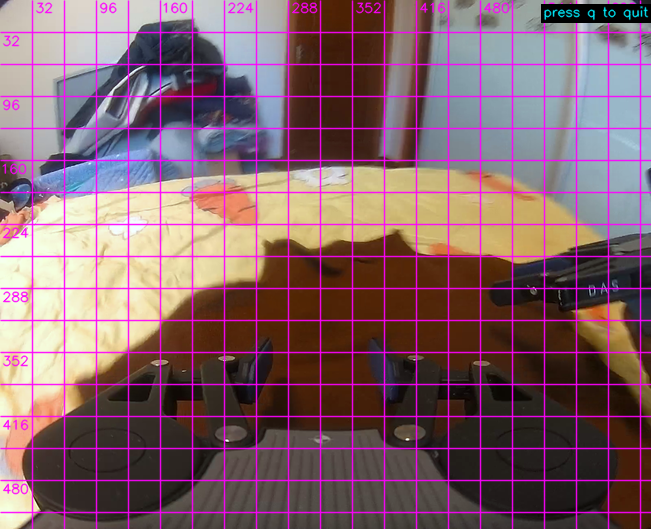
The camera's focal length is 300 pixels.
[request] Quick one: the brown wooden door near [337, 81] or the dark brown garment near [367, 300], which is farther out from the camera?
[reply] the brown wooden door
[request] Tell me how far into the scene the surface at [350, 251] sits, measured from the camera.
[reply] 30.9 cm
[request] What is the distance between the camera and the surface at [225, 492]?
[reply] 4.2 cm
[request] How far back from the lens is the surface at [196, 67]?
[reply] 127.9 cm
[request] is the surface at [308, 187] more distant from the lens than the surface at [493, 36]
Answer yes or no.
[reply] no
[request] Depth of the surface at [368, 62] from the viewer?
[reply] 204.0 cm
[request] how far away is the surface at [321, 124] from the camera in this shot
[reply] 222.4 cm
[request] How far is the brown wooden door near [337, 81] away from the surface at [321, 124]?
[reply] 38.4 cm
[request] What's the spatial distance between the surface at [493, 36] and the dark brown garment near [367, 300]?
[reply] 121.1 cm
